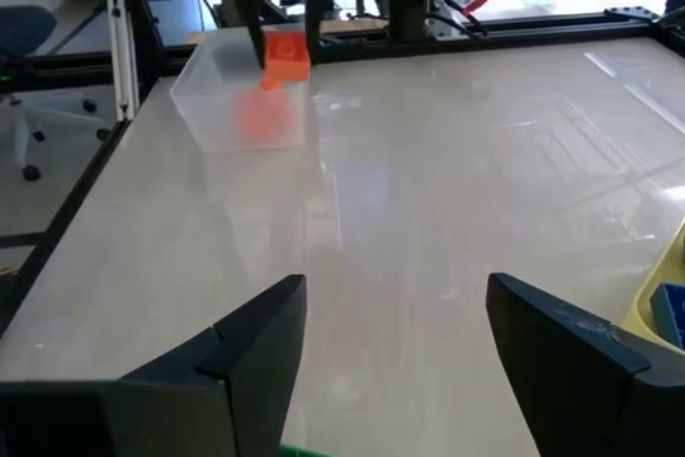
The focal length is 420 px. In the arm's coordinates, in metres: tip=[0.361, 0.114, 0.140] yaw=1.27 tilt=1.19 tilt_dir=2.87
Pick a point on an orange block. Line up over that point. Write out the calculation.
Orange block: at (287, 51)
Going straight down, the gripper lands: below the image
Offset right in the image ≈ -0.070 m
Offset up in the image ≈ 0.232 m
Image right, in the arm's axes = (cos(yaw), sin(yaw)) = (cos(1.27), sin(1.27)) = (0.296, 0.955)
Image up, in the arm's axes = (-sin(yaw), cos(yaw)) = (-0.955, 0.296)
Move = offset right * image right + offset up * image up = -0.070 * (0.296, 0.955) + 0.232 * (-0.955, 0.296) = (-0.242, 0.002) m
Target = tip + move = (0.361, 0.114) + (-0.242, 0.002) = (0.119, 0.116) m
Distance to move = sqrt((-0.242)^2 + 0.002^2) = 0.242 m
Lined up already (within 0.02 m)? 0.242 >= 0.02, so no
